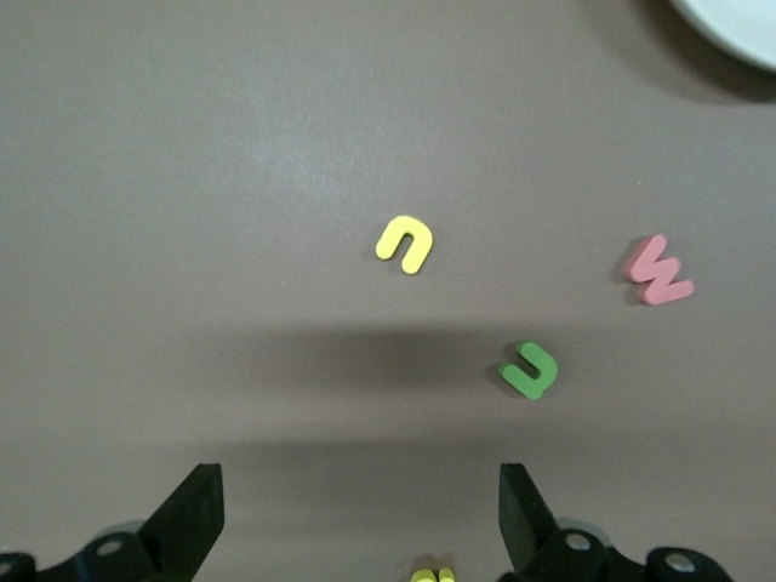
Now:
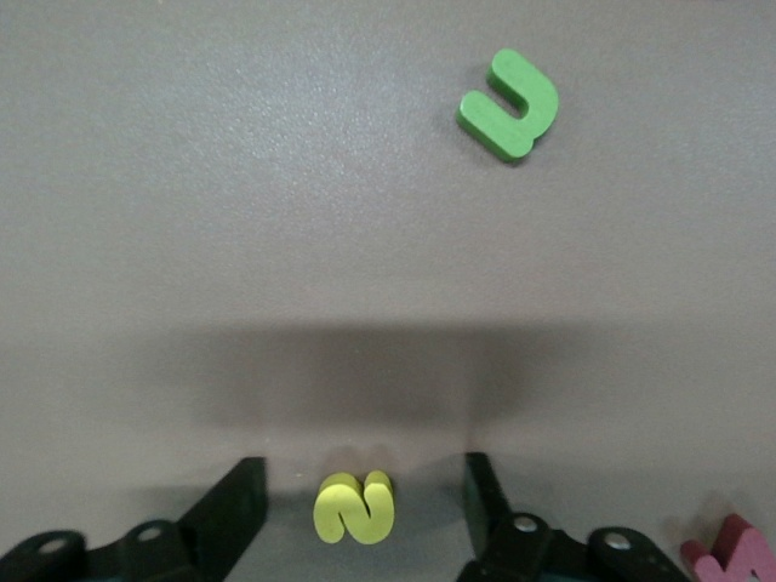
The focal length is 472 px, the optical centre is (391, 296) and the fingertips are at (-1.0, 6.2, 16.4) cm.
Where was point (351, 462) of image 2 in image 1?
[429, 562]
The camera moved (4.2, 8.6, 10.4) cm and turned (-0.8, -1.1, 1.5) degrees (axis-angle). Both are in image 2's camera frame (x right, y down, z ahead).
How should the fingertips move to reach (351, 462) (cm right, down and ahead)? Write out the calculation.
In image 1: (429, 562)
Lens distortion: small
Without the rotation = (429, 562) rotated by (0.8, 1.1, -1.5) degrees = (445, 553)
Disparity in x = 445 - 351 = 94 px
Pixels from centre = 445 - 391 = 54 px
Depth = (focal length × move right - pixels from centre × move ahead) / disparity = (472 × 4.2 - 54 × 10.4) / 94 = (1982.4 - 561.6) / 94 = 1420.8 / 94 = 15.1 cm
Right of the camera = (x - centre x) × depth / focal length = (351 - 391) × 15.1 / 472 = -1.3 cm
Down from the camera = (y - centre y) × depth / focal length = (462 - 296) × 15.1 / 472 = 5.3 cm
From the fingertips = (right, down, depth) - fingertips = (-1.3, 5.3, 15.1) - (-1.0, 6.2, 16.4) = (-0.3, -0.9, -1.3) cm
Between the fingers? yes
